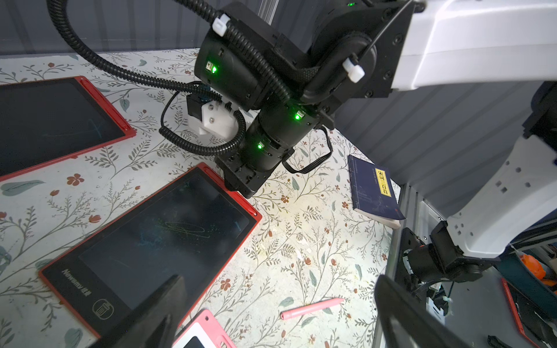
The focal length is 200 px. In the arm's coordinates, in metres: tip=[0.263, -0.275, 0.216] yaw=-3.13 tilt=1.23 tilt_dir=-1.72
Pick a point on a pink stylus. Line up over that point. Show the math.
Pink stylus: at (310, 308)
Going straight down, the gripper lands at: (210, 327)
Offset right in the image ≈ 0.142 m
Offset up in the image ≈ 0.026 m
Image right, in the arm's axes = (cos(yaw), sin(yaw)) = (cos(-3.13), sin(-3.13)) = (-1.000, -0.012)
Image up, in the arm's axes = (-sin(yaw), cos(yaw)) = (0.012, -1.000)
Move = offset right * image right + offset up * image up = 0.142 * (-1.000, -0.012) + 0.026 * (0.012, -1.000) = (-0.142, -0.028) m
Target = tip + move = (0.263, -0.275) + (-0.142, -0.028) = (0.121, -0.303) m
Distance to move = sqrt((-0.142)^2 + (-0.028)^2) = 0.145 m
Lined up to begin with (within 0.02 m)? 0.145 >= 0.02, so no
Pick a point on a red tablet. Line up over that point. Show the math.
Red tablet: at (182, 232)
Going straight down, the gripper lands at: (210, 327)
Offset right in the image ≈ -0.062 m
Offset up in the image ≈ 0.098 m
Image right, in the arm's axes = (cos(yaw), sin(yaw)) = (cos(-3.13), sin(-3.13)) = (-1.000, -0.012)
Image up, in the arm's axes = (-sin(yaw), cos(yaw)) = (0.012, -1.000)
Move = offset right * image right + offset up * image up = -0.062 * (-1.000, -0.012) + 0.098 * (0.012, -1.000) = (0.063, -0.097) m
Target = tip + move = (0.263, -0.275) + (0.063, -0.097) = (0.326, -0.372) m
Distance to move = sqrt(0.063^2 + (-0.097)^2) = 0.116 m
Lined up to begin with (within 0.02 m)? 0.116 >= 0.02, so no
